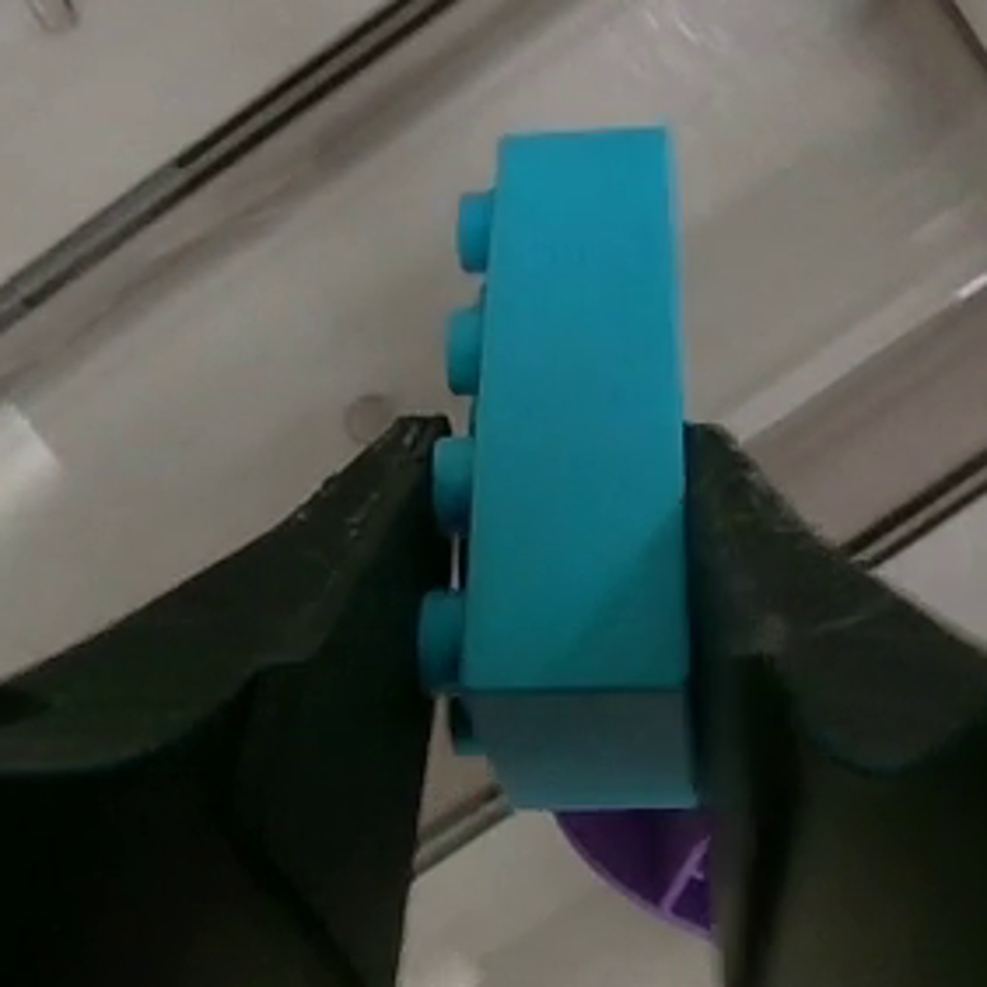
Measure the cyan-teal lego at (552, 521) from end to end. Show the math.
Physical size ≈ 6.9 cm
Edge pixels: (542, 136), (560, 808)
Size in pixels = √((560 − 542)² + (808 − 136)²) = 672 px
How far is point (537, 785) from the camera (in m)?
0.131
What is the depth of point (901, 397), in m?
0.215
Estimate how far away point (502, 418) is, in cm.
12.9
